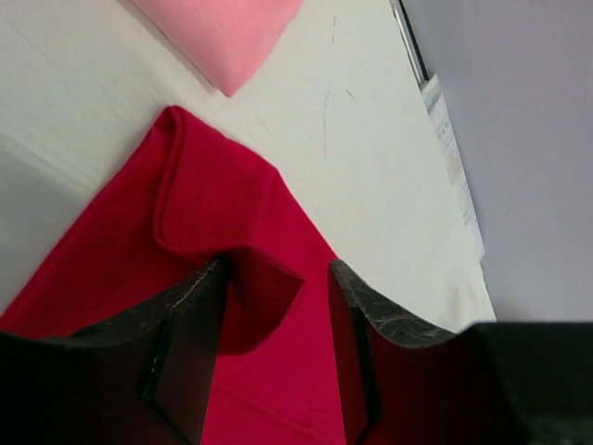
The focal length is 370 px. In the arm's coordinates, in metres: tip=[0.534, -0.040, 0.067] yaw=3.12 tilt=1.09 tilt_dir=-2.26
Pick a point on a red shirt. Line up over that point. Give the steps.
Red shirt: pixel (213, 196)
Going straight down, the gripper lands at: (276, 266)
Gap right in the image ≈ -0.005 m
Gap up in the image ≈ 0.028 m
Image right, in the arm's axes = (cos(yaw), sin(yaw)) = (cos(3.12), sin(3.12)) = (-1.000, 0.022)
Image up, in the arm's axes = (-sin(yaw), cos(yaw)) = (-0.022, -1.000)
Move = gap right · image right + gap up · image up = -0.005 · (-1.000, 0.022) + 0.028 · (-0.022, -1.000) = (0.004, -0.028) m
Goal = tip + move = (0.534, -0.040) + (0.004, -0.028) = (0.538, -0.068) m
Length of the move = √(0.004² + (-0.028)²) = 0.028 m
Lined up to begin with (within 0.02 m)? 0.028 ≥ 0.02, so no
